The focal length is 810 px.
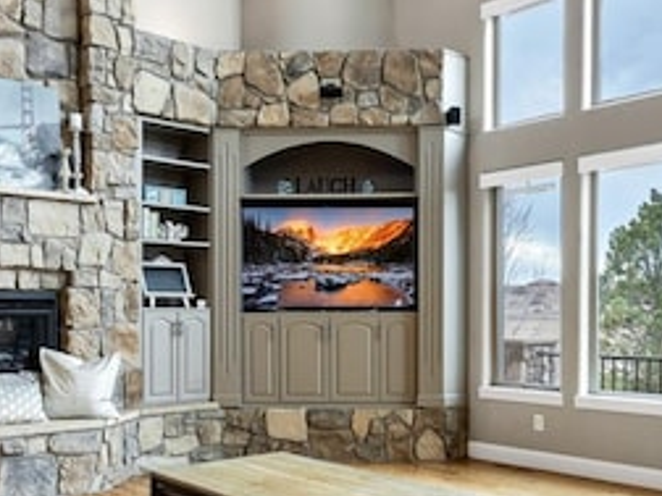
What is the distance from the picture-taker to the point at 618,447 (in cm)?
516

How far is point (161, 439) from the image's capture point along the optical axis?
5733 mm

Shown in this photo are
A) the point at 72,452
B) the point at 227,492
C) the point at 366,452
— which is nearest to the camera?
the point at 227,492

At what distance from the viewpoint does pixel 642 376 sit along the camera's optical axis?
17.4 ft

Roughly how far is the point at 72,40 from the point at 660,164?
401 centimetres

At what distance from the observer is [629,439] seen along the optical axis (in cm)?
511

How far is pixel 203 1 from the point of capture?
6918 mm

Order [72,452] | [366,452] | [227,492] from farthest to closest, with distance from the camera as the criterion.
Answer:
1. [366,452]
2. [72,452]
3. [227,492]

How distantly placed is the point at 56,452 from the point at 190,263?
2.06 meters

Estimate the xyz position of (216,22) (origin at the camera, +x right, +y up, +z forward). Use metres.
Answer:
(-0.93, 1.81, 6.98)

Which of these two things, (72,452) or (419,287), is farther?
(419,287)

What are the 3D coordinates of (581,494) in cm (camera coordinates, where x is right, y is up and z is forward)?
(154, -152, 482)

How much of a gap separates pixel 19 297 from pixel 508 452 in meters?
3.55

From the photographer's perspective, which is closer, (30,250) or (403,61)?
(30,250)

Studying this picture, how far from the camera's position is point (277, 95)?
21.0 ft

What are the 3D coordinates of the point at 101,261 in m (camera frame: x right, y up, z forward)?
(-1.56, -0.11, 5.60)

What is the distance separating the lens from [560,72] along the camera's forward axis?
19.4 ft

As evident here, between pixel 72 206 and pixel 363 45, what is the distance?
283cm

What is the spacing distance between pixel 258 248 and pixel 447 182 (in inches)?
60.4

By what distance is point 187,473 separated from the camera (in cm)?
323

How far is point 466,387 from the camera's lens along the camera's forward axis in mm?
6219

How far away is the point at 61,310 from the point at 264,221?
1704 millimetres
